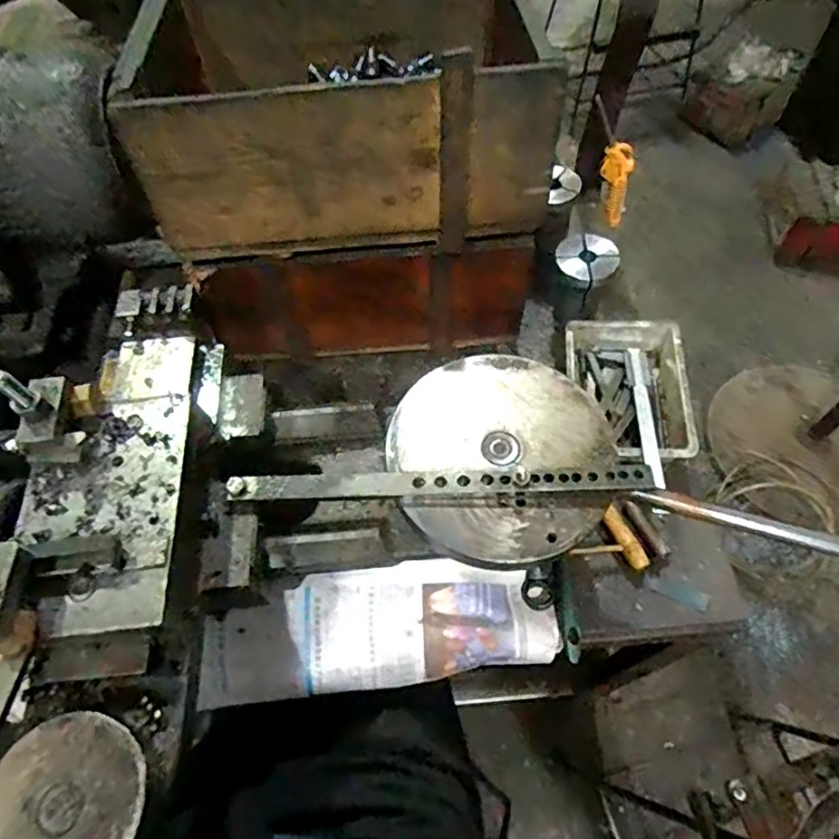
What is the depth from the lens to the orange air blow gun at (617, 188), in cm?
83.0
